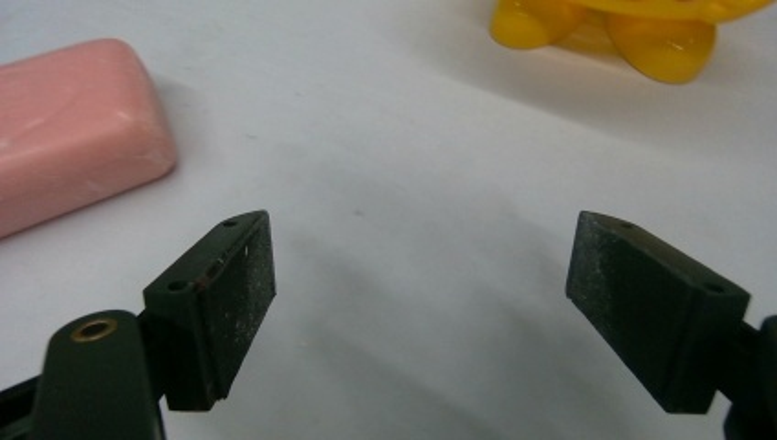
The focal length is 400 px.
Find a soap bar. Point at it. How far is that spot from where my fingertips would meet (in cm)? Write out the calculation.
Where the fingertips would meet: at (419, 243), depth ≈ 11.2 cm
Soap bar: at (72, 125), depth ≈ 12.0 cm
Ahead = object depth − fingertip depth = 12.0 − 11.2 = 0.8 cm
Right of the fingertips ≈ -10.4 cm
Down from the fingertips ≈ -3.5 cm
Total distance = √(ahead² + right² + down²) = √(0.8² + (-10.4)² + (-3.5)²) = 11.0 cm
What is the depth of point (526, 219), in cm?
13.0
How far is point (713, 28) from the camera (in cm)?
15.1
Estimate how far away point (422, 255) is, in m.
0.125
